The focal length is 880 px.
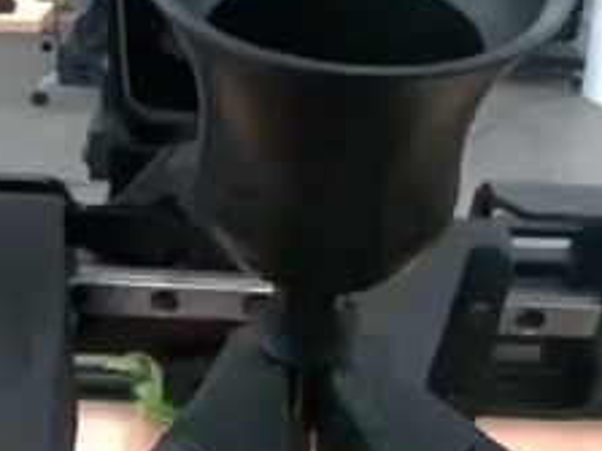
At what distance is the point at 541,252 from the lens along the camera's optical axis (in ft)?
0.623

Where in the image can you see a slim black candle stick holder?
(357, 28)

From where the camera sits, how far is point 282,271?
0.092 m

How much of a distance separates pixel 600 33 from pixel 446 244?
12.609ft

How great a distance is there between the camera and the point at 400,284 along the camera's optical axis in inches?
6.12

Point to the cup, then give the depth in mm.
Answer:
(295,330), 96 mm

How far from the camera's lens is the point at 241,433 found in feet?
0.249

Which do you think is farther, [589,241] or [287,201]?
[589,241]

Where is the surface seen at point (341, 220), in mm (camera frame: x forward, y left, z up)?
(86, -4, 1)

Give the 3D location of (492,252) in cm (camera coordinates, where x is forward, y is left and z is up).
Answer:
(16.4, -3.5, -0.5)

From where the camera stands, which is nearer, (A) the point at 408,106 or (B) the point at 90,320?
(A) the point at 408,106

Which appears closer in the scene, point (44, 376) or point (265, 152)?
point (265, 152)

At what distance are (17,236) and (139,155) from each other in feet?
0.133

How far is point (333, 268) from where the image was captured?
3.57 inches

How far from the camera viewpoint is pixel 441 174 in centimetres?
8.7

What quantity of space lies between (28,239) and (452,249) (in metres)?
0.077

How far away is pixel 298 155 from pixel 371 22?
0.026m

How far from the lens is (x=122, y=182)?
18.6cm

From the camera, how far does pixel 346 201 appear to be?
0.275 feet
